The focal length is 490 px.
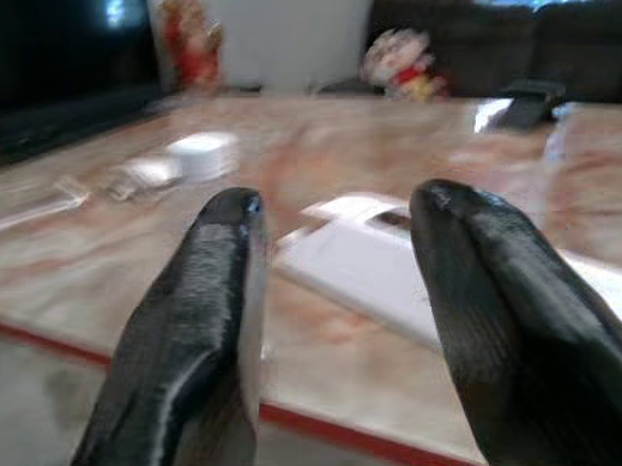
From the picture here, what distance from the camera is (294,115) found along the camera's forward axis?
1.015m

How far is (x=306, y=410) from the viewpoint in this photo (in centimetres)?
27.2

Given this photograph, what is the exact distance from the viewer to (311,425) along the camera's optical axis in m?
0.268

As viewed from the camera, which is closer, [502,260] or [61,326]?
[502,260]

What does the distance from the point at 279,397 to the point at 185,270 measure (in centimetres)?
23.7

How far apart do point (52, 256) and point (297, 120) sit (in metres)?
0.597

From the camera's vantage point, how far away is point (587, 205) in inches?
18.93

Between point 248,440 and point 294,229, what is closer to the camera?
point 248,440

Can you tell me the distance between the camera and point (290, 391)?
0.937 ft

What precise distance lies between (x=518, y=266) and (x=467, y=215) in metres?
0.013

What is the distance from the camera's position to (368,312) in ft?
1.083

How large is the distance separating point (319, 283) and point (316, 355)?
7.2cm

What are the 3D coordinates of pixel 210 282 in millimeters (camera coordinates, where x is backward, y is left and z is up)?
(-62, 13, -6)

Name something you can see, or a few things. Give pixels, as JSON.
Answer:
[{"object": "box", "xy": [394, 279]}]

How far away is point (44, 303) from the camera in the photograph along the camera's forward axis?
39.2 centimetres

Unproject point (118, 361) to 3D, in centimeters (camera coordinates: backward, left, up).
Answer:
(-6.1, 2.5, -1.6)

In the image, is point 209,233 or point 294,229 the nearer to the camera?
point 209,233

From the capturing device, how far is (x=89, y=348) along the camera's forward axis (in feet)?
1.130
